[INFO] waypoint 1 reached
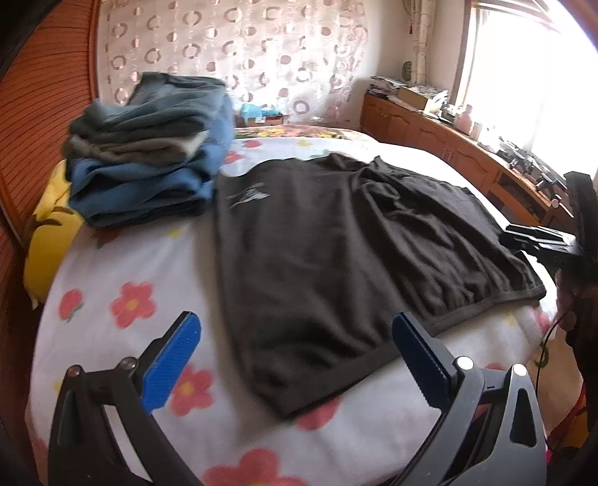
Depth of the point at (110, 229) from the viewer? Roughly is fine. 0.19 m
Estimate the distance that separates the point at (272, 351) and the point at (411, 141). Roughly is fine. 1.86 m
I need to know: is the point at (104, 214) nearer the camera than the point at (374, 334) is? no
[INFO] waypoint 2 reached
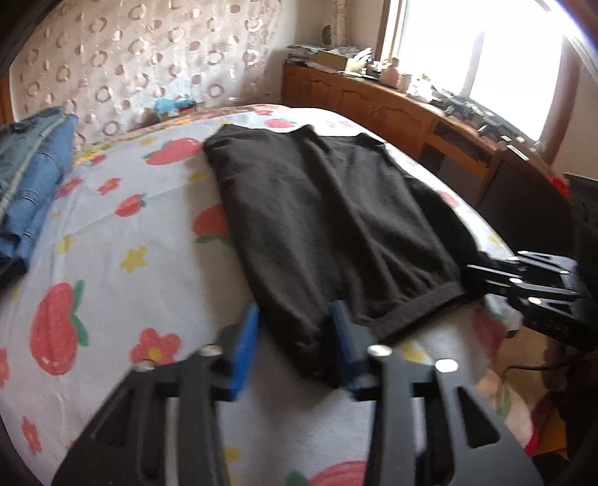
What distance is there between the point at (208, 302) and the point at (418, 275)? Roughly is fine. 0.14 m
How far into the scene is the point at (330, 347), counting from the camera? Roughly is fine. 0.11 m
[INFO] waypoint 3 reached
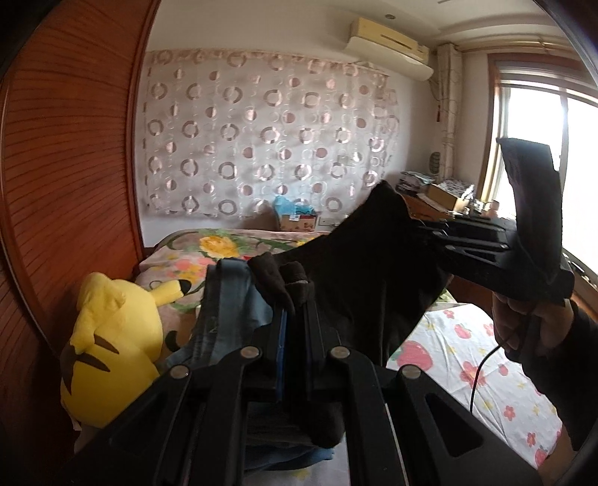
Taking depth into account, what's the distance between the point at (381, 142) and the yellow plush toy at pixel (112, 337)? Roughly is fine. 2.23 m
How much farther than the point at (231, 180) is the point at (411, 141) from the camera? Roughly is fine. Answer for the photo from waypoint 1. 1.22 m
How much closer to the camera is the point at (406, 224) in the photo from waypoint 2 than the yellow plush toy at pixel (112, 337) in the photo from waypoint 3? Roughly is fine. 0.15 m
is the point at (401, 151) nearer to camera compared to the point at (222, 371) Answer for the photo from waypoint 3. no
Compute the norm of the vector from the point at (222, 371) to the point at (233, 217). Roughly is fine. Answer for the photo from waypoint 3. 1.97 m
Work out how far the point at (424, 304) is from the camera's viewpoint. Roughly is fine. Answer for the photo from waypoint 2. 0.13 m
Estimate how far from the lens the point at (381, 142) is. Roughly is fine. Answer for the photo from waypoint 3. 1.84 m
